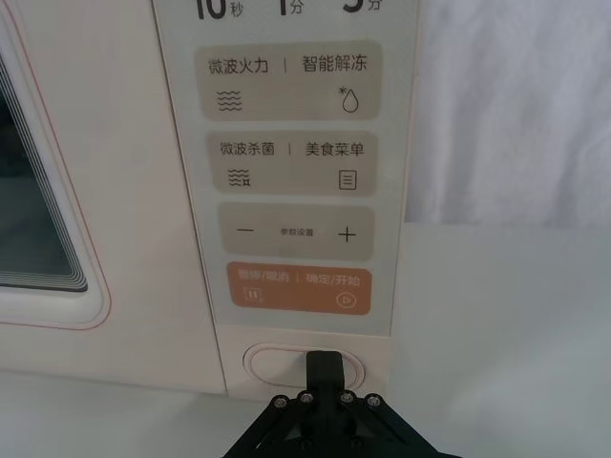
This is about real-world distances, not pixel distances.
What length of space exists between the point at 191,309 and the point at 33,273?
0.276ft

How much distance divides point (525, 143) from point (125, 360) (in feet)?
1.410

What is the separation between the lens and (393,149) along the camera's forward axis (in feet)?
0.396

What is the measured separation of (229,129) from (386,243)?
0.068m

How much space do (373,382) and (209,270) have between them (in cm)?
9.4

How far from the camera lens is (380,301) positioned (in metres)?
0.151

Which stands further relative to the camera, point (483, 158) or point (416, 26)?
point (483, 158)

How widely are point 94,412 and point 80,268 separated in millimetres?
89

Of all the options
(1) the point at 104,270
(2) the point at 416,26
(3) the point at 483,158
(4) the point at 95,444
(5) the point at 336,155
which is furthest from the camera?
(3) the point at 483,158

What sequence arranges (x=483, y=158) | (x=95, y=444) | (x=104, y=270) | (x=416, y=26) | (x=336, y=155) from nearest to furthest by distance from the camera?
(x=416, y=26) < (x=336, y=155) < (x=104, y=270) < (x=95, y=444) < (x=483, y=158)

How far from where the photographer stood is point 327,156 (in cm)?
12.5

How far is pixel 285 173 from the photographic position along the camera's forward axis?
130 mm

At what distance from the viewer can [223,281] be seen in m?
0.157

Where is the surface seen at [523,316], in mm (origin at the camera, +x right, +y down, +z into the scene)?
(154, 60, 262)

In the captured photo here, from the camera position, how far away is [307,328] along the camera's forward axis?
0.163 m

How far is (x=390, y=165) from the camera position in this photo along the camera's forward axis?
124 millimetres

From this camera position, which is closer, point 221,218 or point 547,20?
point 221,218

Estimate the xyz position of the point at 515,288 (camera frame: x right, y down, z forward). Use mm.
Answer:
(163, 44, 289)

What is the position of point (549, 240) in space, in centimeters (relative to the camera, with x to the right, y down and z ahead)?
(22.9, 0.9, 35.0)

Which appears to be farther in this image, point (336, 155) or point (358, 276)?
point (358, 276)

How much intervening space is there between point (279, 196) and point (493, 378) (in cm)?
17.5

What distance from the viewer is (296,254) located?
14.5 cm

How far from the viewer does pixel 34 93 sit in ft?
0.436
